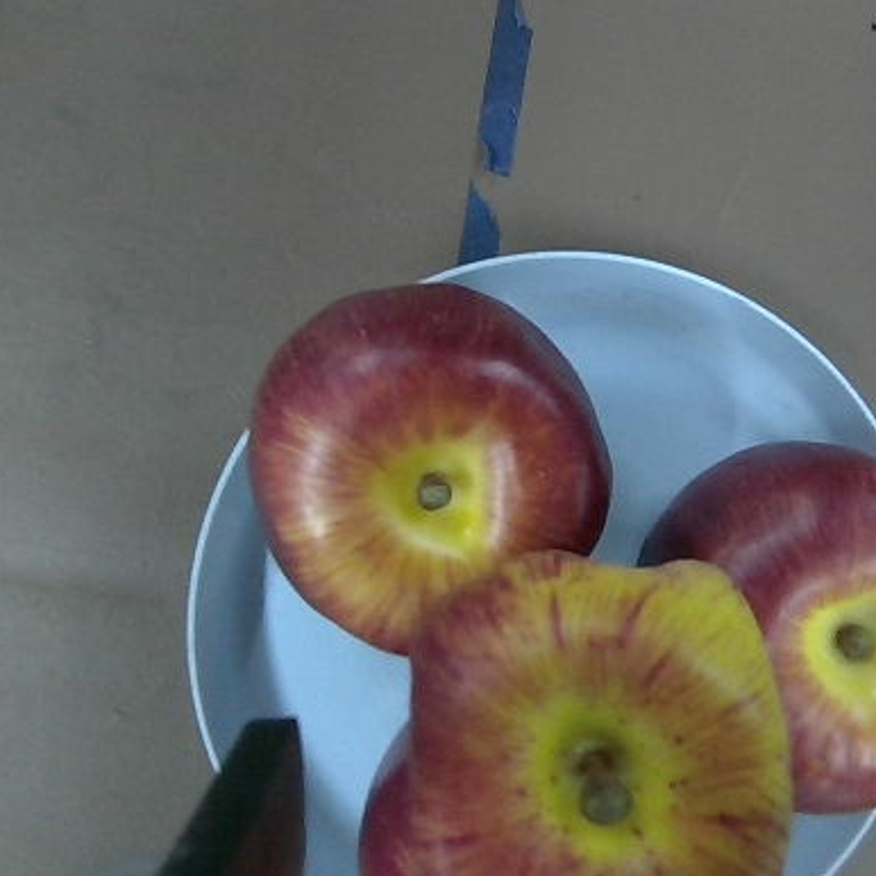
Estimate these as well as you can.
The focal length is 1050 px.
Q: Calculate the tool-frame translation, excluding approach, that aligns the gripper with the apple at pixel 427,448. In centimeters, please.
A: left: 3.4 centimeters; up: 3.7 centimeters
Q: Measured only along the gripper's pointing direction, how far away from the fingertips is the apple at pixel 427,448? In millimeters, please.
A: 42 millimeters
